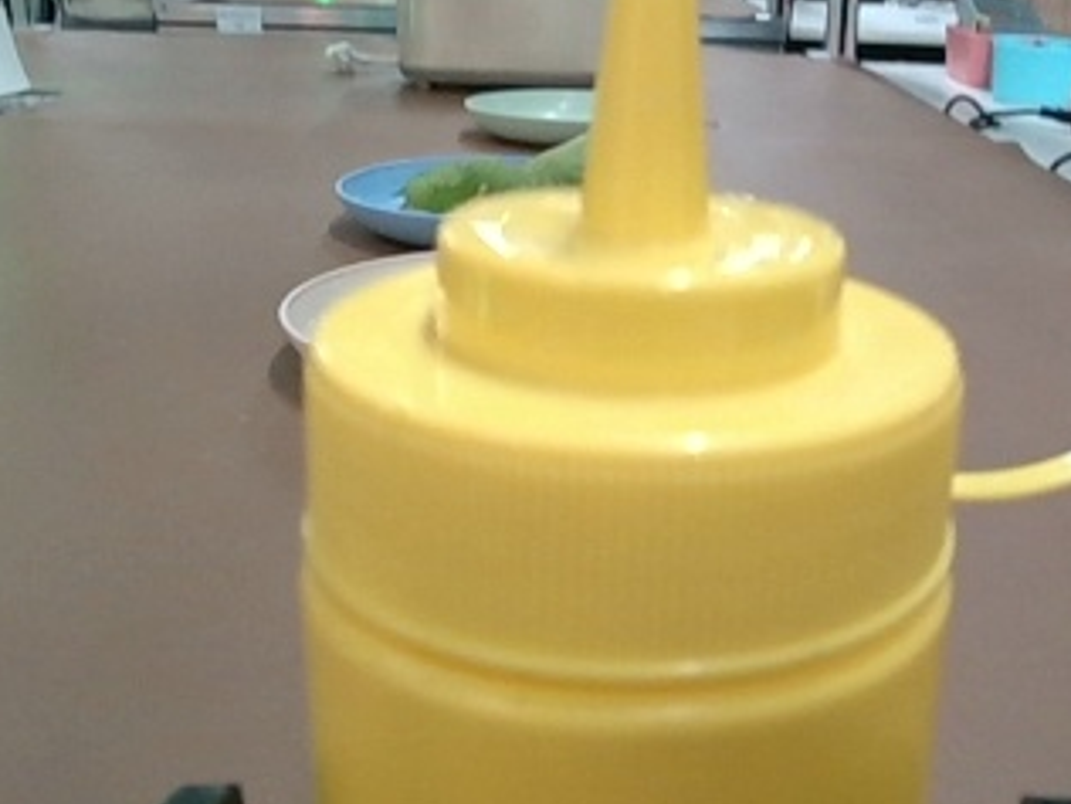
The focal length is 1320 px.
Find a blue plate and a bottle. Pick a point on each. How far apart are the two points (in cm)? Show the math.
Blue plate: at (371, 191), depth ≈ 85.0 cm
Bottle: at (635, 452), depth ≈ 11.0 cm
Difference across the image ≈ 25.0 cm
Depth difference = 85.0 − 11.0 = 74.0 cm
Total distance = √(difference across the image² + depth difference²) = √(25.0² + 74.0²) = 78.1 cm
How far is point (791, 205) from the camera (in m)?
0.955
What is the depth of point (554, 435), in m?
0.111
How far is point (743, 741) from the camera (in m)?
0.117
